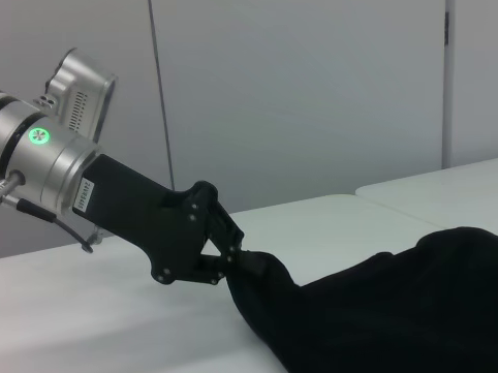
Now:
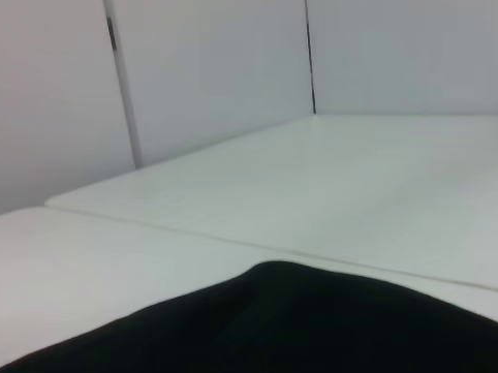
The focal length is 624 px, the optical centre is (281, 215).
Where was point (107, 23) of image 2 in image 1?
[445, 17]
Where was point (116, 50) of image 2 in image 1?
[447, 45]
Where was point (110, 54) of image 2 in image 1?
[441, 49]
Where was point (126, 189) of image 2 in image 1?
[435, 191]
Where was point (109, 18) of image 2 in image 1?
[447, 12]
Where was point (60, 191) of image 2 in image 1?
[367, 182]
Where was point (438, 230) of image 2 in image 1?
out of view
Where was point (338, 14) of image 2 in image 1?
out of view
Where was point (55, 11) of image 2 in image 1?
[397, 6]
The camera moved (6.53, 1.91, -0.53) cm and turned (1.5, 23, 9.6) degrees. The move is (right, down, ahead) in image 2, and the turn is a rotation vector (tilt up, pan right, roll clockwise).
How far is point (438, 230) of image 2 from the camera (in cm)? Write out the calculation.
Same point in image 1: out of view, so can't triangulate
Depth ≈ 53.7 cm
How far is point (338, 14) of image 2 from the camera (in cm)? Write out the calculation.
Same point in image 1: out of view, so can't triangulate
Depth ≈ 109.7 cm
